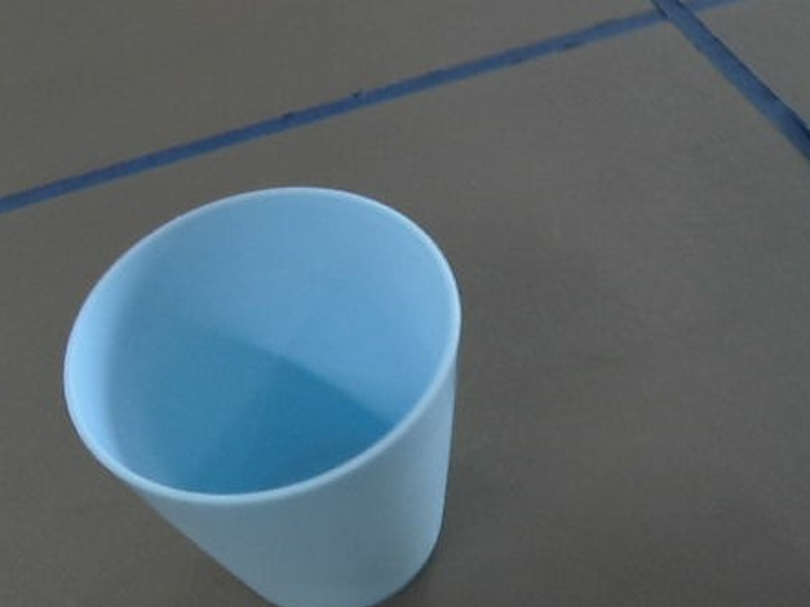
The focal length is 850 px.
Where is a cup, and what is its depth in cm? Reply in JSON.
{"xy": [258, 376], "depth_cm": 21.2}
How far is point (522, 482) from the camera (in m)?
0.226
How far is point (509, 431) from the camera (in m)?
0.236
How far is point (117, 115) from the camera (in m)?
0.352
